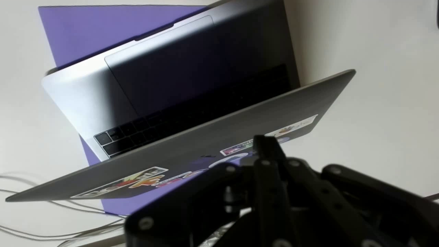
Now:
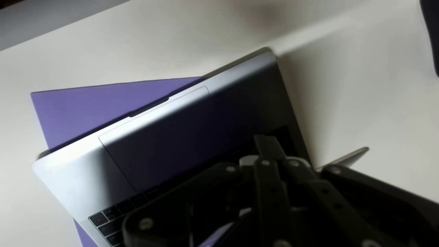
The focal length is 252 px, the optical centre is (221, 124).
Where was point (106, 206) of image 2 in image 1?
[110, 126]
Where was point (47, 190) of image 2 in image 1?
[55, 107]
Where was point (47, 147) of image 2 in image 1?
[55, 64]
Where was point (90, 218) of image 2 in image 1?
[95, 136]
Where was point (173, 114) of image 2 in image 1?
[177, 42]
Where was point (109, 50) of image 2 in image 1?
out of view
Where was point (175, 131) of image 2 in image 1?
[178, 59]
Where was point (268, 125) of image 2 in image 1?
[268, 61]
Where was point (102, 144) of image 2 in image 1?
[108, 65]
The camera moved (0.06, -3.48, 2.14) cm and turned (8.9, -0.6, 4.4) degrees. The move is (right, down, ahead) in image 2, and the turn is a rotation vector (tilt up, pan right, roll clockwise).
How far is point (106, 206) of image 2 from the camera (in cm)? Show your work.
In image 1: (110, 126)
Lens distortion: small
Without the rotation = (110, 126) rotated by (-8.9, 0.6, -4.4) degrees = (113, 174)
Shift in y = 174 − 206 = -32 px
Pixels from centre = 174 − 124 = 50 px
Depth = (focal length × move down − pixels from centre × move ahead) / shift = (252 × (-3.48) − 50 × 2.14) / (-32) = (-876.96 − 107) / (-32) = -983.96 / (-32) = 30.7 cm
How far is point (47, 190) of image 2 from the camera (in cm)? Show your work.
In image 1: (55, 107)
Lens distortion: small
Without the rotation = (55, 107) rotated by (-8.9, 0.6, -4.4) degrees = (59, 159)
Shift in y = 159 − 190 = -31 px
Pixels from centre = 159 − 124 = 35 px
Depth = (focal length × move down − pixels from centre × move ahead) / shift = (252 × (-3.48) − 35 × 2.14) / (-31) = (-876.96 − 74.9) / (-31) = -951.86 / (-31) = 30.7 cm
